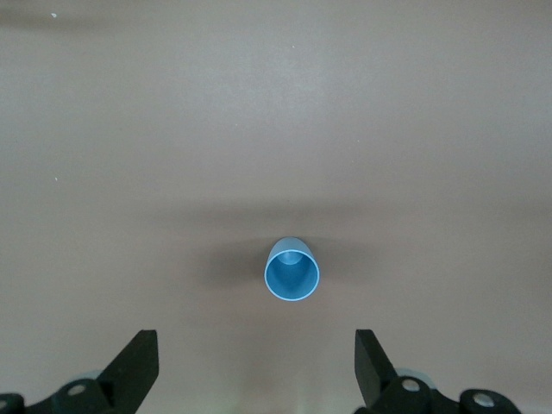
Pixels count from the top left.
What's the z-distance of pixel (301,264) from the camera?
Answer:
Depth: 57.1 cm.
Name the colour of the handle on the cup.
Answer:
No handle is visible on the cup.
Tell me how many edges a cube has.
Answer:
Twelve edges.
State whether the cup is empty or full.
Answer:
It looks empty.
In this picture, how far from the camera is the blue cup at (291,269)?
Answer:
Roughly 57.2 cm.
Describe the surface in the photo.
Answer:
It is a plain, smooth, light grey surface with soft shadows and faint reflections.
